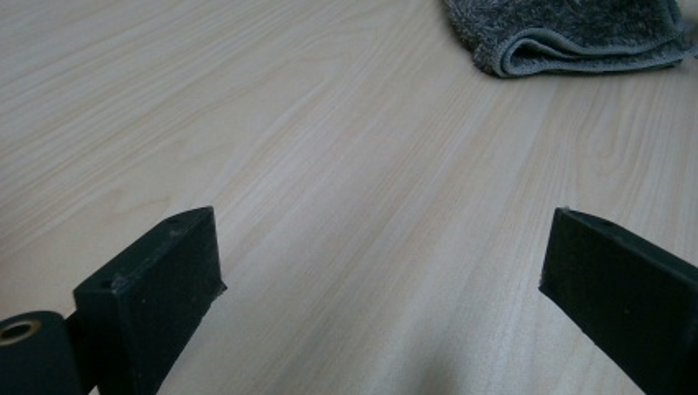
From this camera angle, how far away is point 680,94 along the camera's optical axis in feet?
0.74

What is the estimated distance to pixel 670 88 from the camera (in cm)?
23.0

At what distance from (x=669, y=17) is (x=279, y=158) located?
0.26 meters

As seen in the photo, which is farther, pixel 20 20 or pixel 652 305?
pixel 20 20

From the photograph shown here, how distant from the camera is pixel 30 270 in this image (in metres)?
0.14

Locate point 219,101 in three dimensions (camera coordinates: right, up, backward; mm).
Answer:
(-73, 55, -202)

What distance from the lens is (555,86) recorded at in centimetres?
22.5

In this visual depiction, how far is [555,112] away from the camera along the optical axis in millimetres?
210

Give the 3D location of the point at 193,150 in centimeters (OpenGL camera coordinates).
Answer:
(-7.8, 2.4, -17.9)

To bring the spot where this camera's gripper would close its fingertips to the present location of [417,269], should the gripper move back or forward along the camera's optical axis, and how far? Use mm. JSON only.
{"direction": "forward", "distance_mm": 34}

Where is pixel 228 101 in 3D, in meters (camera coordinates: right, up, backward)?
(-0.069, 0.055, -0.202)

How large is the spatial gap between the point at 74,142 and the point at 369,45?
7.13 inches

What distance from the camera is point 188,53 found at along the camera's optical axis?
227mm

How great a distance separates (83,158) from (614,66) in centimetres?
31.3

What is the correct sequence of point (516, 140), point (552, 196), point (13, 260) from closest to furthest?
point (13, 260) < point (552, 196) < point (516, 140)

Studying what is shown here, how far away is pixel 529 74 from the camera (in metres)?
0.23

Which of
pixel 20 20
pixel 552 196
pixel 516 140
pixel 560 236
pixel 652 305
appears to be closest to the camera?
pixel 652 305

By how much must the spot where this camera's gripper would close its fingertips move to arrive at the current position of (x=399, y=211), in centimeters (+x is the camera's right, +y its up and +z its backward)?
(1.3, 0.1, -5.0)

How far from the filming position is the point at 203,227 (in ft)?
0.26

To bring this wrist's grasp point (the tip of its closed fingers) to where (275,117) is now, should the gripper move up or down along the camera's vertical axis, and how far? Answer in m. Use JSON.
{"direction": "up", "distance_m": 0.051}

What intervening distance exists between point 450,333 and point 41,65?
0.27 meters

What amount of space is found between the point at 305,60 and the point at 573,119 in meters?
0.17

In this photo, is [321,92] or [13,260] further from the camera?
[321,92]

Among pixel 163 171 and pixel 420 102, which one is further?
pixel 420 102

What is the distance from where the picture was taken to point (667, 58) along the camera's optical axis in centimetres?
23.2

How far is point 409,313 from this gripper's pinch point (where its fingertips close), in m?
0.05

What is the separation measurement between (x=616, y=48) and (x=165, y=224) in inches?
10.81
